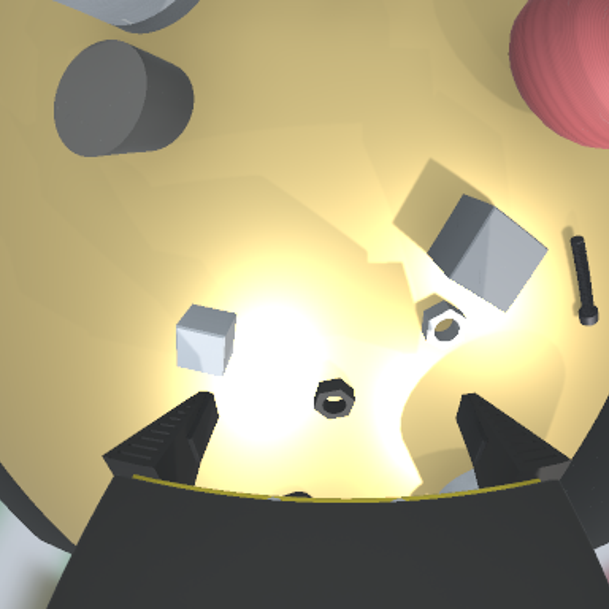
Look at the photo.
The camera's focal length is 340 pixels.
The bolt: how far above or below the gripper axis, as the wrist camera sees it?
up by 1.6 inches

how much further forward from the jaw tips to the bolt
around 1.1 inches

Along the approach vector, what's the offset from the TCP to the nut at (338, 405)?
around 1.2 inches

Can you tell me the distance from the gripper's fingers to the nut at (446, 333)?
around 2.6 inches

Is the gripper lined up with the cube at (205, 340) to within 2 inches?
no

Figure out whether the cylinder lies left or right of the hand.
left

by how far is the cylinder above or below the gripper axis in the wrist cam image
up by 4.9 inches

How far apart sideways are the gripper tips and the bolt, and in what direction?
right by 5.3 inches

